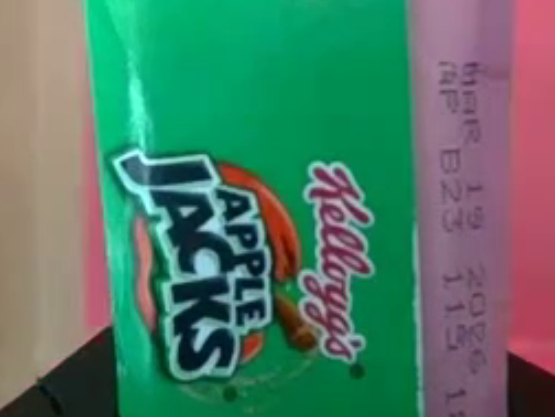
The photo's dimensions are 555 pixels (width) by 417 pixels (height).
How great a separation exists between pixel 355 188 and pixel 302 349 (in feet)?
0.048

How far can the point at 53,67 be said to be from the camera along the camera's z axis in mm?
202

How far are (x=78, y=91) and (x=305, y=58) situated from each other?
155mm

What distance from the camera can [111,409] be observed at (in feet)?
0.227

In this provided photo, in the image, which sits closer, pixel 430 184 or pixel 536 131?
pixel 430 184

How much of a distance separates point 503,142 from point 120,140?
34 mm

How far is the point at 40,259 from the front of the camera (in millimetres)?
205

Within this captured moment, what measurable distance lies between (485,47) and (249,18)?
0.80 inches

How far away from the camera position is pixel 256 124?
0.200 feet

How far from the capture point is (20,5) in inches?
7.95

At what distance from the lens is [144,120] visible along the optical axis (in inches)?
2.44

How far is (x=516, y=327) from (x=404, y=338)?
141 mm

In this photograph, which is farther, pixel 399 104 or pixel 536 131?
pixel 536 131

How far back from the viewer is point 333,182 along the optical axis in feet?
0.200

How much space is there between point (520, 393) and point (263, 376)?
30mm

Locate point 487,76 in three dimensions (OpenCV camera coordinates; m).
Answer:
(0.018, -0.011, 0.063)

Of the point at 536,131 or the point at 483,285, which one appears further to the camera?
the point at 536,131

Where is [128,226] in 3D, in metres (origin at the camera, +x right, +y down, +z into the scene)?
(-0.013, 0.002, 0.063)

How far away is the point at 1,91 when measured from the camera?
20.4 centimetres

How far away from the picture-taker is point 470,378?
0.211 ft

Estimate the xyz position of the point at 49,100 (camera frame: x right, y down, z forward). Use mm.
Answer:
(-67, -31, 202)
